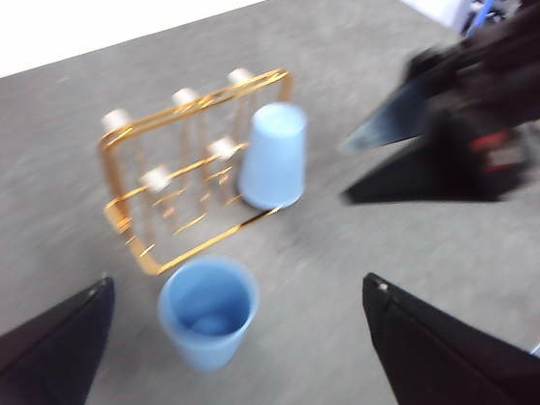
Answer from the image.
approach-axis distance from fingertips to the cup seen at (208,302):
27.1 cm.
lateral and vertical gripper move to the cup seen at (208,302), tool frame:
Left by 3.3 cm, down by 18.4 cm.
